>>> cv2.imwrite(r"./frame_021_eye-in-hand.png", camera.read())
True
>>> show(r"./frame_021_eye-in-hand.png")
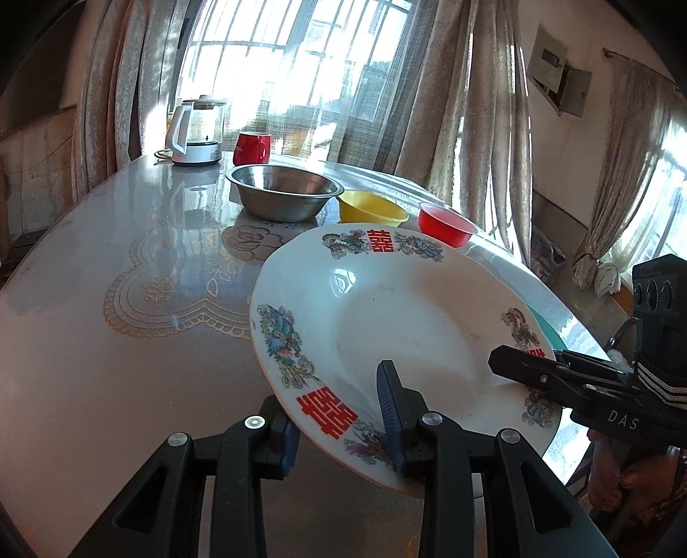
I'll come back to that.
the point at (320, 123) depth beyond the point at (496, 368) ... 78 centimeters.
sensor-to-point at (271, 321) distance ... 12 centimeters.
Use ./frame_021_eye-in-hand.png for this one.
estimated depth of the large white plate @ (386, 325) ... 17 centimeters.
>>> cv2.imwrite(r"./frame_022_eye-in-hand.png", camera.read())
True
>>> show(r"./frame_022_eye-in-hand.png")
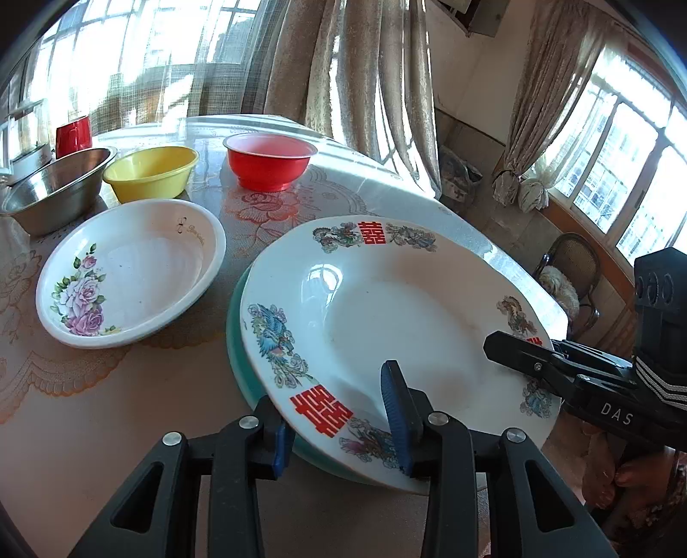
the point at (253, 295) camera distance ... 12 centimeters.
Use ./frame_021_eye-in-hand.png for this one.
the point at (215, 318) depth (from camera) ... 19 centimeters.
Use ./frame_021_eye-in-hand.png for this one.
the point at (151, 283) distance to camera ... 19 centimeters.
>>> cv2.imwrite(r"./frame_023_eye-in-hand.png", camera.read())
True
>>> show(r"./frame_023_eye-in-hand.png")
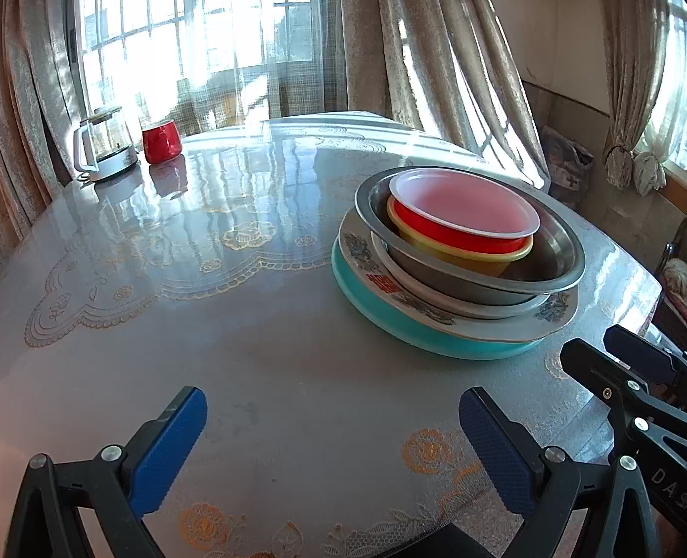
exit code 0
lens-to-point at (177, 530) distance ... 10 centimeters.
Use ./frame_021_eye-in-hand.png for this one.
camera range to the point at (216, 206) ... 34 centimeters.
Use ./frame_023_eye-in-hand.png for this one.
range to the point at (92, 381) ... 16 centimeters.
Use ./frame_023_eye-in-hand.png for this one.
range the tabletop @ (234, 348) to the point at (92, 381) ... 12 centimeters.
